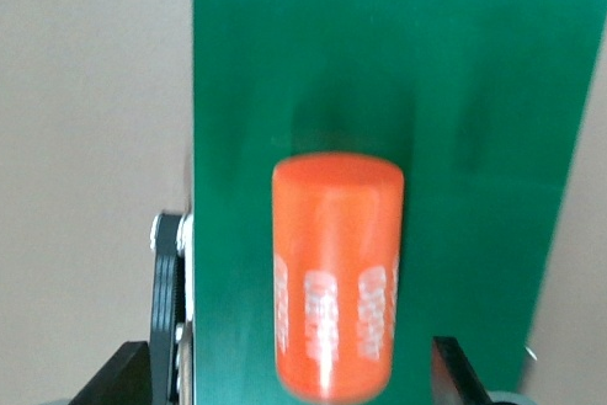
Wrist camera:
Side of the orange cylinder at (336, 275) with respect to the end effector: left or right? Right, as far as I can tell.
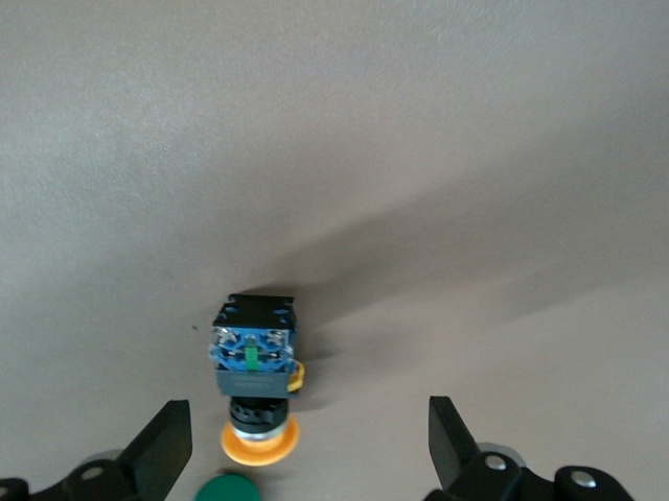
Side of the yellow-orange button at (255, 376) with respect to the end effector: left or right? Left, as far as I can tell.
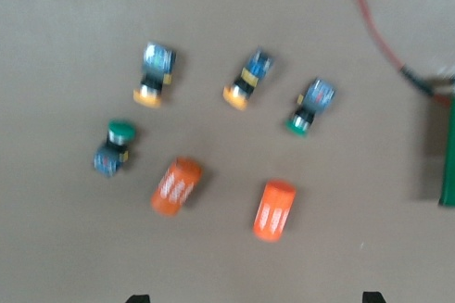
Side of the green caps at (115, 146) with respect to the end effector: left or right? Left, as far as I can tell.
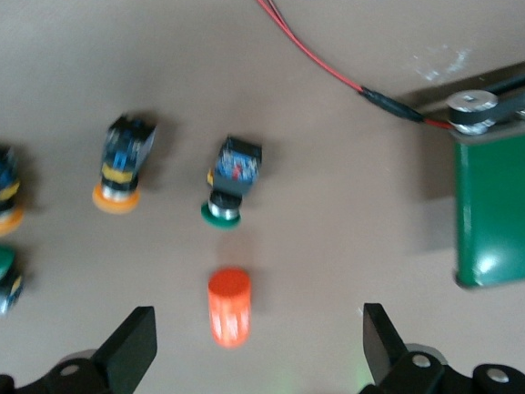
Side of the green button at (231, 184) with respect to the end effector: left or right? Left, as far as I can tell.
